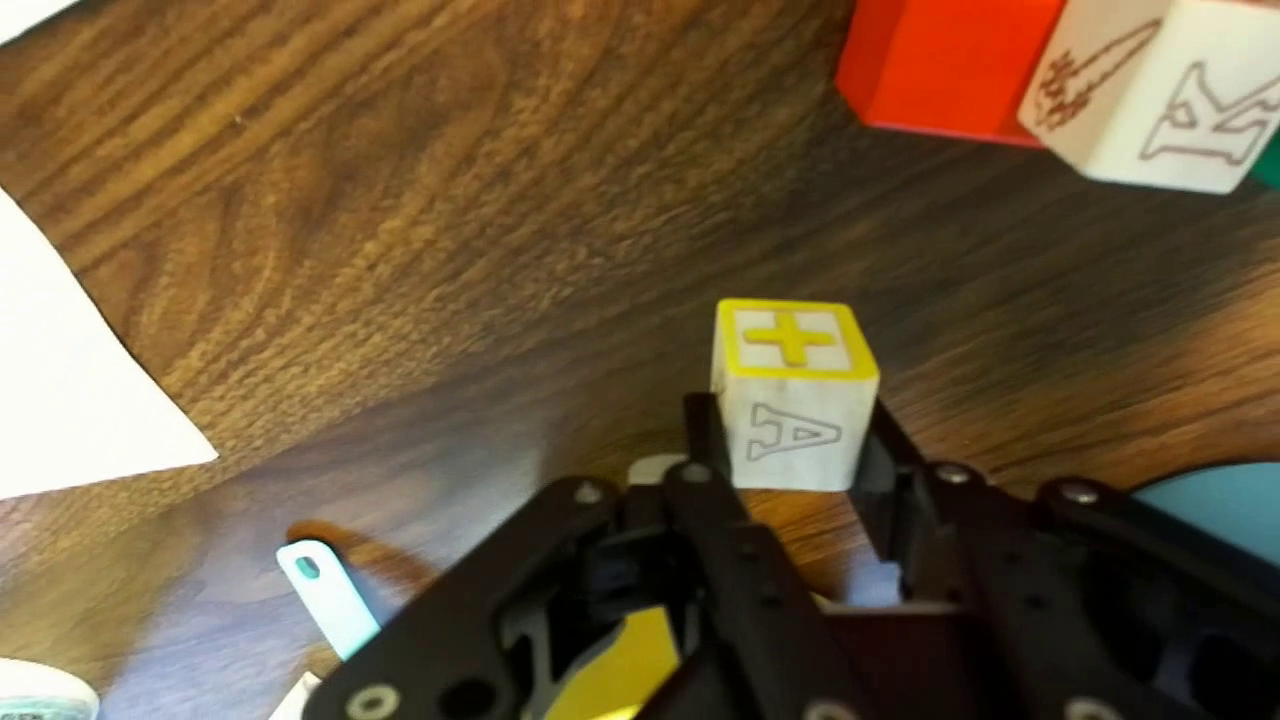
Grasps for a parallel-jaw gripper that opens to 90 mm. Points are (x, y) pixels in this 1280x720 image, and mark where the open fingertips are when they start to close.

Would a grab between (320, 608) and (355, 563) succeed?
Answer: No

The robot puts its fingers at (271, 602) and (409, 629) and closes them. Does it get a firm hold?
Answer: Yes

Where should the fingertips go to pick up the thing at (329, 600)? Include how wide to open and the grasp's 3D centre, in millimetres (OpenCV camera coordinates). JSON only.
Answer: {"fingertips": [[285, 590], [388, 579]], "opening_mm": 41, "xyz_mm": [-121, 87, 288]}

